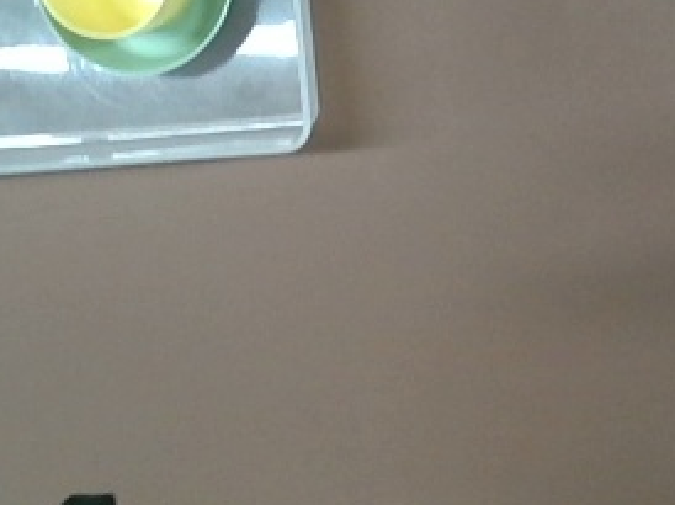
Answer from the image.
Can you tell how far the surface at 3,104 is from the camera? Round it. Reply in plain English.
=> Roughly 65 centimetres.
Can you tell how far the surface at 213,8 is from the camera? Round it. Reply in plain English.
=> Roughly 58 centimetres.
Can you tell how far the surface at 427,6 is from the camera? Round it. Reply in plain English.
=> Roughly 60 centimetres.
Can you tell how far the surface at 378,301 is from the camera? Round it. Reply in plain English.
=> Roughly 64 centimetres.
